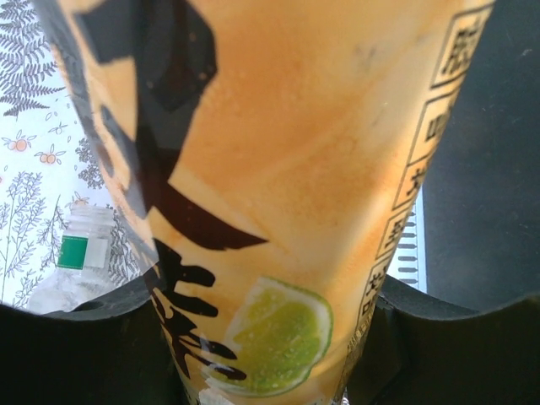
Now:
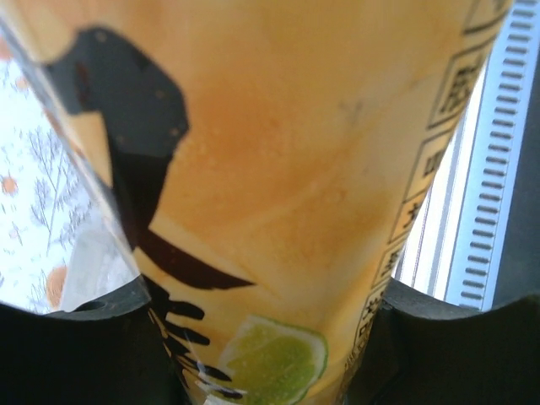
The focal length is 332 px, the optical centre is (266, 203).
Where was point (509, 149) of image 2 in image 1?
hidden
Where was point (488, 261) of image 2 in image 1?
[416, 258]
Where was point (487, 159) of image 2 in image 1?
hidden
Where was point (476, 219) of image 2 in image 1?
hidden
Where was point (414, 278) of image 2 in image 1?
hidden
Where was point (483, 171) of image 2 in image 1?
hidden
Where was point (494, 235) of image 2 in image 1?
[415, 235]
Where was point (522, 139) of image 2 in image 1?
hidden
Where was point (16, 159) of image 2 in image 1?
out of view
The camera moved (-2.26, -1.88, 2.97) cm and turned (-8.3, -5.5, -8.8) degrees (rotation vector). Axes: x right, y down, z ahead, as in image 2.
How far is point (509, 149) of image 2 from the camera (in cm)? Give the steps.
In image 1: hidden, so can't triangulate
Estimated depth: about 29.0 cm
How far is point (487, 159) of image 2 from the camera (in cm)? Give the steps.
In image 1: hidden, so can't triangulate
Estimated depth: about 29.2 cm
